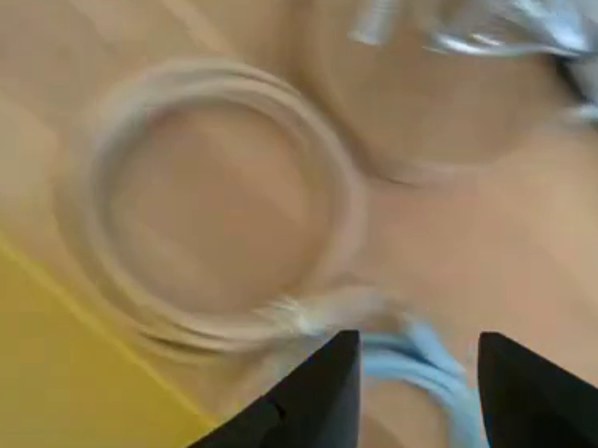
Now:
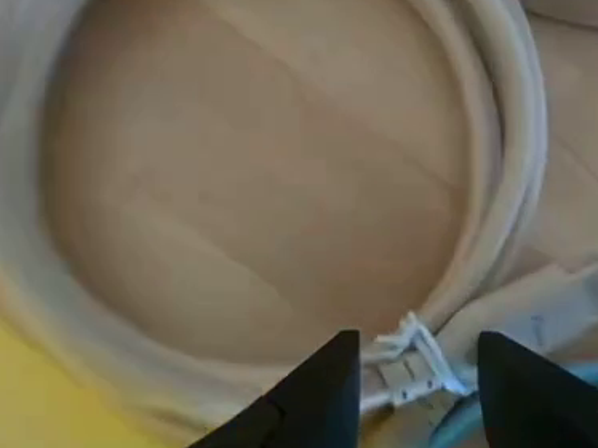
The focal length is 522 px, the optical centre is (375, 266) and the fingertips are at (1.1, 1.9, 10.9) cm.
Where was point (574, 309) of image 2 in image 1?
[364, 304]
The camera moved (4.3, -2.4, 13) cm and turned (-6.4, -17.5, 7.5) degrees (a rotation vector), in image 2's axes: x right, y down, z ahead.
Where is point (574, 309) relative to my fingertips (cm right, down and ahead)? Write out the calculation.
In image 1: (364, 304)
Lens distortion: small
Corrected for the turn = (364, 304) rotated by (6.4, 17.5, -7.5) degrees = (529, 236)
Shift in y = 236 - 309 = -73 px
Pixels from centre = 236 - 266 = -30 px
Depth = (focal length * move down - pixels from centre * move ahead) / shift = (522 * (-2.4) - (-30) * 13) / (-73) = (-1252.8 - (-390)) / (-73) = -862.8 / (-73) = 11.8 cm
Right of the camera = (x - centre x) * depth / focal length = (574 - 375) * 11.8 / 522 = 4.5 cm
Down from the camera = (y - centre y) * depth / focal length = (309 - 266) * 11.8 / 522 = 1.0 cm
Offset = (right, down, depth) - fingertips = (4.5, 1.0, 11.8) - (1.1, 1.9, 10.9) = (3.4, -0.9, 0.9) cm
Between the fingers? maybe
